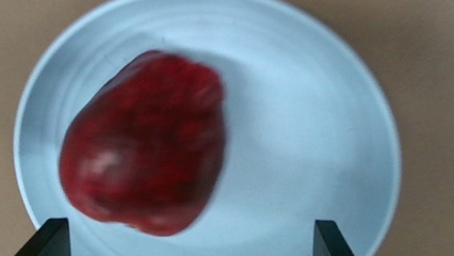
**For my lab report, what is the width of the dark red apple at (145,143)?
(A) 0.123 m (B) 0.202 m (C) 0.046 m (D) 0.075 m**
D

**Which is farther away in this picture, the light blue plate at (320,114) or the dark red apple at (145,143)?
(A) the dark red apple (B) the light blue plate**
B

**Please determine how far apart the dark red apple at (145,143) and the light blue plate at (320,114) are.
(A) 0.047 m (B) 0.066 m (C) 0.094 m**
C

